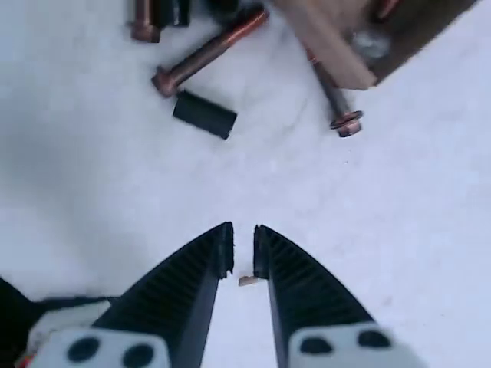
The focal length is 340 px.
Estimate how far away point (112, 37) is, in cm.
19.1
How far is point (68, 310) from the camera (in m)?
0.246
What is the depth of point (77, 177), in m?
0.220
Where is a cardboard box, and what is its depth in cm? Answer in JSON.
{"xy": [329, 50], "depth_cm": 16.3}
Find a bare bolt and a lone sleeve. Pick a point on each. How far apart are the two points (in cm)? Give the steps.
Bare bolt: pixel (207, 50), depth ≈ 18.5 cm
Lone sleeve: pixel (204, 115), depth ≈ 19.7 cm
Offset in the image plane ≈ 3.3 cm
Depth offset = 19.7 - 18.5 = 1.2 cm
Straight-line distance = sqrt(offset in the image plane^2 + depth offset^2) = sqrt(3.3^2 + 1.2^2) = 3.5 cm
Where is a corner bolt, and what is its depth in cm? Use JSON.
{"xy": [334, 93], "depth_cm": 20.2}
